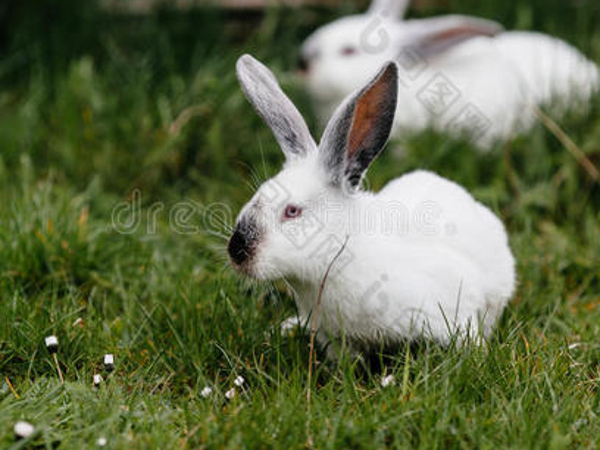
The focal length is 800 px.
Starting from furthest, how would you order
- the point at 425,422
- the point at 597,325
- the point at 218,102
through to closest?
the point at 218,102, the point at 597,325, the point at 425,422

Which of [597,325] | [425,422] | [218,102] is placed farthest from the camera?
[218,102]

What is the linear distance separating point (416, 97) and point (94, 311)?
7.31 ft

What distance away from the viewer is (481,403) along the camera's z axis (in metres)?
2.42

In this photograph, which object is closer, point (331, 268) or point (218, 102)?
point (331, 268)

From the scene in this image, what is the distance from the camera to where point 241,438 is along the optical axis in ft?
7.17

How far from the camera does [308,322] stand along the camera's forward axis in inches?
108

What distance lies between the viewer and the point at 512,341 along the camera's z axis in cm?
266

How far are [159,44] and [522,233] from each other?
240 cm

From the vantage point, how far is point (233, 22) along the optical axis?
5.32 metres

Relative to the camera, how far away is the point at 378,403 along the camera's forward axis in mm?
2363

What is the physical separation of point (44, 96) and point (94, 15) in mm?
775

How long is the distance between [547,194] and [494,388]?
5.46 ft

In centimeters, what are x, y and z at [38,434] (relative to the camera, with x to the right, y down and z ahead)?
(-73, 58, 222)

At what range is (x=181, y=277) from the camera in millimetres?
3065

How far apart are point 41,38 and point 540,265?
10.4ft

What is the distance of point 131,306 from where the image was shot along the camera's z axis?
9.59 ft

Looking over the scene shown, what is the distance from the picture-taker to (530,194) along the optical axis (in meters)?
3.73

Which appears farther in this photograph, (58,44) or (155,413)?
(58,44)

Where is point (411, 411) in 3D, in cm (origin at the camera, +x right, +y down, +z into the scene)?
(31, 52, 227)

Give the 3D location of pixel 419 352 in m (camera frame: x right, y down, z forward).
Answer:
(0.39, 0.41, 2.59)

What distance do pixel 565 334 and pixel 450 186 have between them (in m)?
0.68
